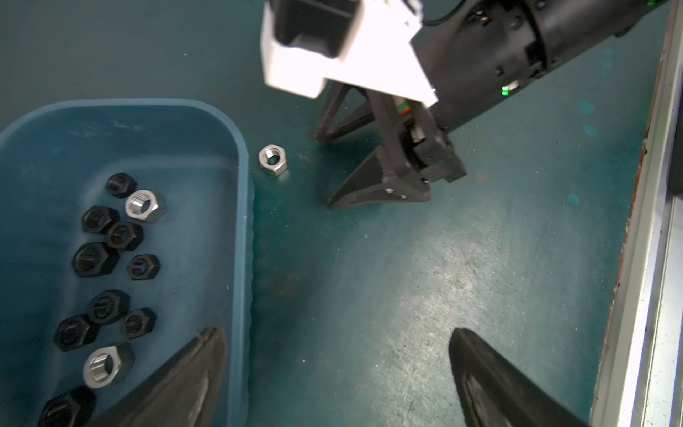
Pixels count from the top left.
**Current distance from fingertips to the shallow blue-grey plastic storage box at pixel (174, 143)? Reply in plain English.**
Looks like 19.8 cm.

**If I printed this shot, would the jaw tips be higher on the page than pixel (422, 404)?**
Yes.

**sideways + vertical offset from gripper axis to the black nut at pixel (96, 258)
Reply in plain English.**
It's 18.5 cm left and 2.8 cm down in the gripper's frame.

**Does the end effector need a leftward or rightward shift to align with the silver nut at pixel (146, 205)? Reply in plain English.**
Left, as far as I can tell.

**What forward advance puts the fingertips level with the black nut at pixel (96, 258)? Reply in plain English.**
8.4 cm.

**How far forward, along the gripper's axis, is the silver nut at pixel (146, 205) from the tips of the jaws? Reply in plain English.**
About 11.8 cm, forward only.

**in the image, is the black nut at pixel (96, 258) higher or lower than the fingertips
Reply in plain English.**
The black nut at pixel (96, 258) is higher in the image.

